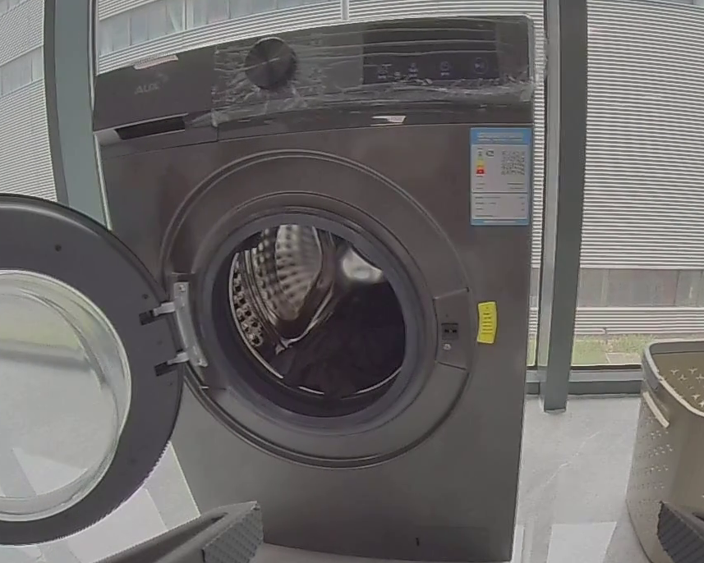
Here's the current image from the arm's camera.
The camera sees the spot at pixel 563,382 at a depth of 101 cm.
The spot at pixel 141,345 lies at roughly 56 cm from the camera.
The camera's distance to the spot at pixel 167,402 comes out to 59 cm.
The estimated depth of the spot at pixel 690,145 from the camera is 84 cm.
The spot at pixel 397,286 sits 52 cm from the camera.
The image puts the spot at pixel 388,187 at a depth of 48 cm.
Looking through the camera, the spot at pixel 271,492 is about 68 cm away.
